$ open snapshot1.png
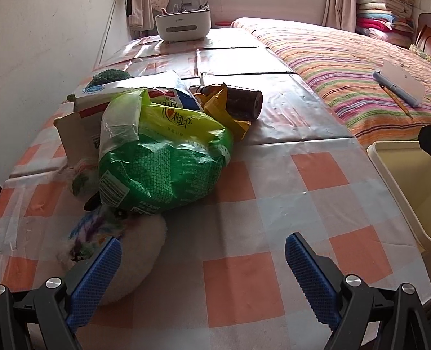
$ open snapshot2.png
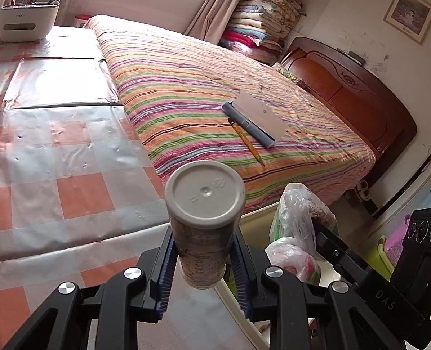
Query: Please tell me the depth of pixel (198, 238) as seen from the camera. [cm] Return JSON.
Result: {"answer_cm": 8}
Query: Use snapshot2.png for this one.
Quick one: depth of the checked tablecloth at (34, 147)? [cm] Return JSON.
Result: {"answer_cm": 21}
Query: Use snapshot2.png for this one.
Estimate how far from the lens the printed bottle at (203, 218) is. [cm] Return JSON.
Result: {"answer_cm": 7}
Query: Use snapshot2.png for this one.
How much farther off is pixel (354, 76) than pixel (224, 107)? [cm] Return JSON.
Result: {"answer_cm": 126}
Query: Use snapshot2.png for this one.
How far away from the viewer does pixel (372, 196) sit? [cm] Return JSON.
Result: {"answer_cm": 176}
